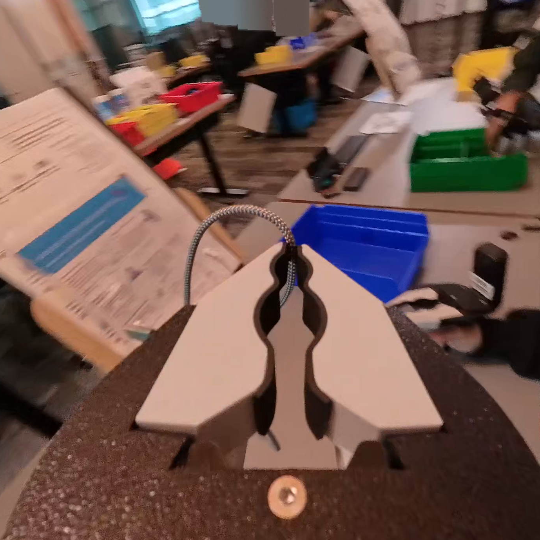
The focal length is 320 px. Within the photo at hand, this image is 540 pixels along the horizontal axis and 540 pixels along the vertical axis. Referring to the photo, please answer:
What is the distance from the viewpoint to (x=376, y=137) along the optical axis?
1285 millimetres

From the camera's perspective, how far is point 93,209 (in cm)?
53.4

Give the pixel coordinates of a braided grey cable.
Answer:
[240, 209]

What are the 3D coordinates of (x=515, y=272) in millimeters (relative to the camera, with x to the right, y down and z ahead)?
(498, 6, 606)

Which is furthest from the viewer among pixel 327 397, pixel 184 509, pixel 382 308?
pixel 382 308

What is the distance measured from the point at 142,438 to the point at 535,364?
58.1 centimetres

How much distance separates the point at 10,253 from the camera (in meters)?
0.457

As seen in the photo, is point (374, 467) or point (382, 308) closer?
point (374, 467)

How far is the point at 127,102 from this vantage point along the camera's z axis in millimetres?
2351

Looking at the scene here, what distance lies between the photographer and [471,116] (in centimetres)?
120.3

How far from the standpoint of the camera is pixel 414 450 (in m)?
0.058

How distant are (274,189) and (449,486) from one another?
2.840 metres

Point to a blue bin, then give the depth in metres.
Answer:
[361,250], 0.781 metres

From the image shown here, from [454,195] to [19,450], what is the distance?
6.816 feet

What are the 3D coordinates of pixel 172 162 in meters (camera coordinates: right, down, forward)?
(-1.050, -1.171, 3.570)

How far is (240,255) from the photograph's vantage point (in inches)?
27.34

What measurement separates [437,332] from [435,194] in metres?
0.580

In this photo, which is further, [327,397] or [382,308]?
[382,308]

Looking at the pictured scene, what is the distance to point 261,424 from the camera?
73 mm
